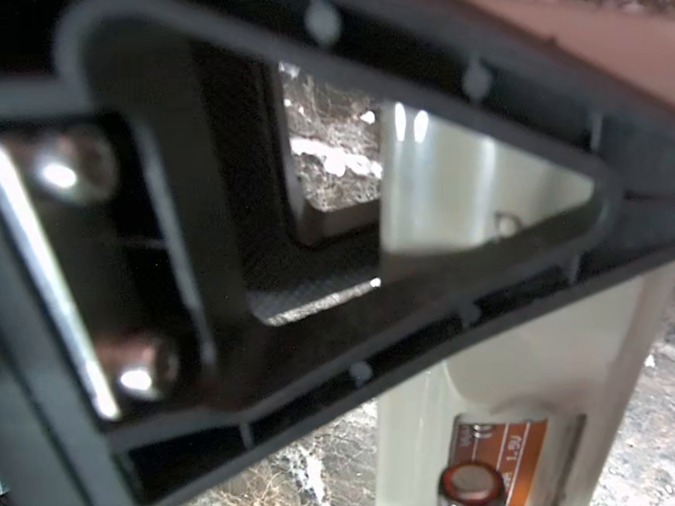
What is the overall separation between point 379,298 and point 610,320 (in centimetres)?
3.8

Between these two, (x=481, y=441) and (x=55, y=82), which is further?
(x=481, y=441)

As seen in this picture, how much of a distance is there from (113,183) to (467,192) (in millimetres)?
38

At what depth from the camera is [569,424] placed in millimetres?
86

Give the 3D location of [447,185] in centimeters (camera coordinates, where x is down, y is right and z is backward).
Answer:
(-0.8, 1.4, -6.8)

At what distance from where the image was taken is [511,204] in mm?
66

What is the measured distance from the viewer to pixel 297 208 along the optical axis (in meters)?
0.099

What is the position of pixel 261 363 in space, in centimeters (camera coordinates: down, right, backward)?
(1.3, -0.9, -6.9)

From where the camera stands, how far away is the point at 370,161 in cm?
19.3

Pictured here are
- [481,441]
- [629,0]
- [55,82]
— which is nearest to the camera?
[55,82]

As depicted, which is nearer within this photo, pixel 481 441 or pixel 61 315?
pixel 61 315

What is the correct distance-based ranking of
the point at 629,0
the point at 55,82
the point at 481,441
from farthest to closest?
the point at 629,0, the point at 481,441, the point at 55,82

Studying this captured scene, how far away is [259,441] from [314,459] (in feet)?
0.545

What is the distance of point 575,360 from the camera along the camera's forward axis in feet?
0.257

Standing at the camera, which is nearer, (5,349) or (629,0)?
(5,349)

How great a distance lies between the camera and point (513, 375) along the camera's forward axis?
8.0 centimetres

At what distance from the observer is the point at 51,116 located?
0.176 ft

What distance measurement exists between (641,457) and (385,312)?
0.137m

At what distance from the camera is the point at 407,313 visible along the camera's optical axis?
0.064 meters

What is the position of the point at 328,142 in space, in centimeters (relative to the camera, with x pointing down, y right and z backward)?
(-3.6, -0.1, -20.2)

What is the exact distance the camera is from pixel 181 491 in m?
0.068

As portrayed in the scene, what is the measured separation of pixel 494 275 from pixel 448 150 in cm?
1.6
